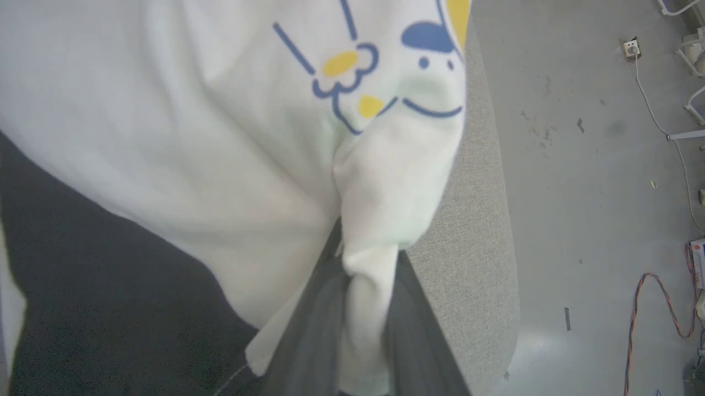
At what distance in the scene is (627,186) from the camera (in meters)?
1.11

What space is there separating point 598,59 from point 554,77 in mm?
404

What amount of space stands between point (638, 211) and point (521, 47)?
0.88m

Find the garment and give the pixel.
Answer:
[193,137]

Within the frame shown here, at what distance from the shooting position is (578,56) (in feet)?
3.60

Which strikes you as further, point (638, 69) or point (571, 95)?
point (638, 69)

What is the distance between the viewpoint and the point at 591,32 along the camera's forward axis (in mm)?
1177

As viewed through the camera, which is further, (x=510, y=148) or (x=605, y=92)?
(x=605, y=92)

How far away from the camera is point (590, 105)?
107.7 centimetres

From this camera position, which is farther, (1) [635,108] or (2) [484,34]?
(1) [635,108]

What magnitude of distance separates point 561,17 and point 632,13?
804 mm

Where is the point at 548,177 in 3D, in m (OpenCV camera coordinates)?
(0.651, -0.069, 0.892)

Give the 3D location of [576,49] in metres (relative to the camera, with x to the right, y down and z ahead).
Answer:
(0.940, -0.625, 1.099)

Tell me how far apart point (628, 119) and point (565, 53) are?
0.48 meters

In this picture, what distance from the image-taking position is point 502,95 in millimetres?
878

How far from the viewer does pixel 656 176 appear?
4.022 feet

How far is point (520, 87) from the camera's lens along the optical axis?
0.92 meters

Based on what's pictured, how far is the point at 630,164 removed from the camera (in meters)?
1.15
